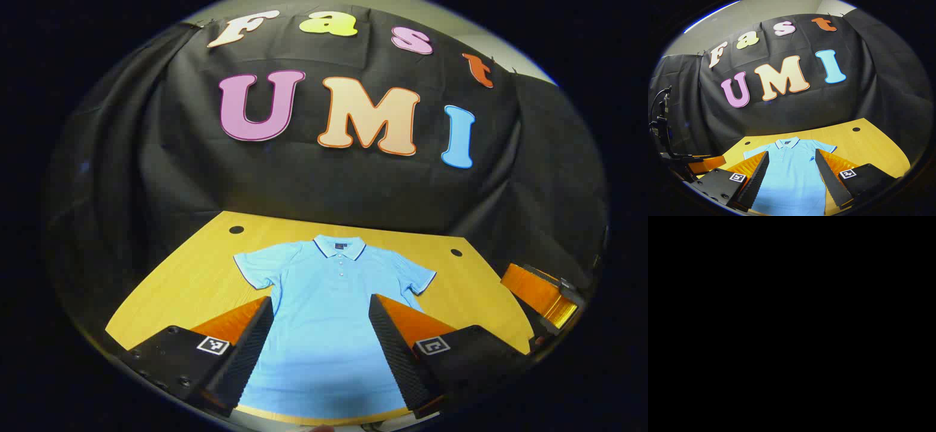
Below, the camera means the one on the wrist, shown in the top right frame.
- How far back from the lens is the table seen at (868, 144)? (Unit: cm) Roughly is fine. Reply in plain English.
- It's about 34 centimeters away.
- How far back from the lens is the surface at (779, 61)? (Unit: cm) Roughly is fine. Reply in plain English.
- It's about 63 centimeters away.
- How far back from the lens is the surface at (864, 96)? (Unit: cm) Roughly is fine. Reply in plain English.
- It's about 64 centimeters away.
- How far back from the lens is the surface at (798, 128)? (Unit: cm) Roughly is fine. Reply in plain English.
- It's about 73 centimeters away.
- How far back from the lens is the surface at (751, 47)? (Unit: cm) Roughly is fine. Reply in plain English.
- It's about 62 centimeters away.
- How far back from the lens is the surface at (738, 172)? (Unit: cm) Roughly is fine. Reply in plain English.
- It's about 7 centimeters away.
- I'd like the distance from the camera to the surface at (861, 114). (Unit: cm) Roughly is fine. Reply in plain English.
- I'd say 67 centimeters.
